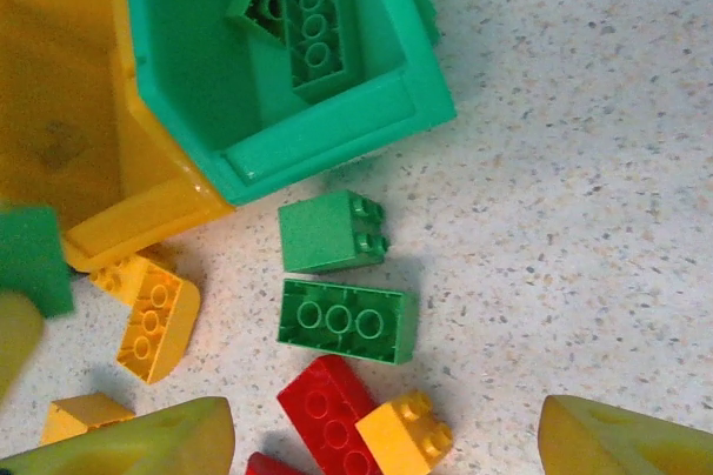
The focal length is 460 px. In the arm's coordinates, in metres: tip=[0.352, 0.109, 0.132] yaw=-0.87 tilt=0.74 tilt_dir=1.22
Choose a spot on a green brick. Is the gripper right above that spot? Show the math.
Green brick: at (370, 323)
Spot straight below the gripper: (498, 367)
Error right in the image ≈ -0.054 m
Error up in the image ≈ 0.020 m
Image right, in the arm's axes = (cos(yaw), sin(yaw)) = (cos(-0.87), sin(-0.87)) = (0.645, -0.764)
Image up, in the arm's axes = (-sin(yaw), cos(yaw)) = (0.764, 0.645)
Move = error right · image right + error up · image up = -0.054 · (0.645, -0.764) + 0.020 · (0.764, 0.645) = (-0.020, 0.054) m
Goal = tip + move = (0.352, 0.109) + (-0.020, 0.054) = (0.332, 0.163) m
Distance to move = √((-0.020)² + 0.054²) = 0.058 m
Lined up (within 0.02 m)? 0.058 ≥ 0.02, so no
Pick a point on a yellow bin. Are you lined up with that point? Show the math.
Yellow bin: at (85, 151)
Spot straight below the gripper: (498, 367)
Error right in the image ≈ -0.248 m
Error up in the image ≈ 0.131 m
Image right, in the arm's axes = (cos(yaw), sin(yaw)) = (cos(-0.87), sin(-0.87)) = (0.645, -0.764)
Image up, in the arm's axes = (-sin(yaw), cos(yaw)) = (0.764, 0.645)
Move = error right · image right + error up · image up = -0.248 · (0.645, -0.764) + 0.131 · (0.764, 0.645) = (-0.060, 0.274) m
Goal = tip + move = (0.352, 0.109) + (-0.060, 0.274) = (0.292, 0.383) m
Distance to move = √((-0.060)² + 0.274²) = 0.280 m
Lined up (within 0.02 m)? 0.280 ≥ 0.02, so no
